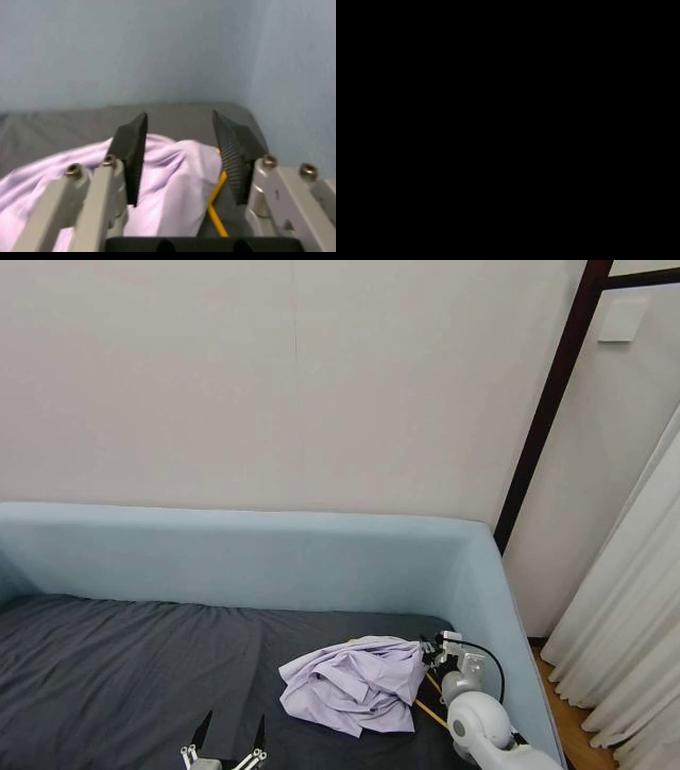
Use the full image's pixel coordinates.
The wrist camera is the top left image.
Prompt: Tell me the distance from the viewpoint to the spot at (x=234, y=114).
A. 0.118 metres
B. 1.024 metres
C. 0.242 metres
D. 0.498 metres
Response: D.

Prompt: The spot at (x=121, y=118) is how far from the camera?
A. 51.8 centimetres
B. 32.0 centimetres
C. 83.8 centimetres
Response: A.

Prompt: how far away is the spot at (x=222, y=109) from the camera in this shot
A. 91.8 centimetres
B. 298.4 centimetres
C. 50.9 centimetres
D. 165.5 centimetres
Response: C.

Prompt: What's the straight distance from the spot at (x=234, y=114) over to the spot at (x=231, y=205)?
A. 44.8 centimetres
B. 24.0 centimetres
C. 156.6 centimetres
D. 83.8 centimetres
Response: B.

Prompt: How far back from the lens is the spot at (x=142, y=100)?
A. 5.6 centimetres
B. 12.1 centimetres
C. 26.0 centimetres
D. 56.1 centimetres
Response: D.

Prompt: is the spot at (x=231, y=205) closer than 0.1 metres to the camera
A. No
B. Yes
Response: A.

